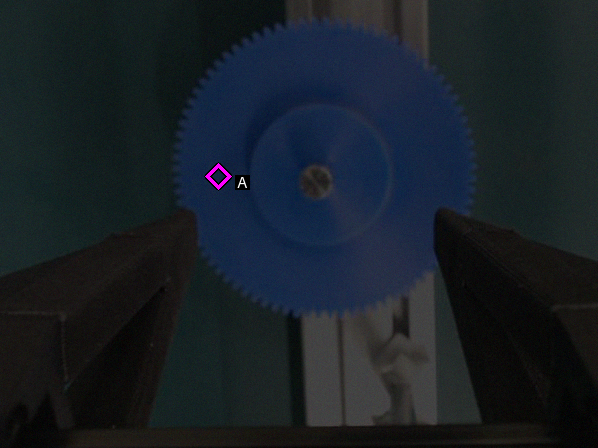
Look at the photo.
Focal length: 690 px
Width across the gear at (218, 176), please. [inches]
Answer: It measures about 4.7 in.
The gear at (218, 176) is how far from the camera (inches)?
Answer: 11.0 in from the camera.
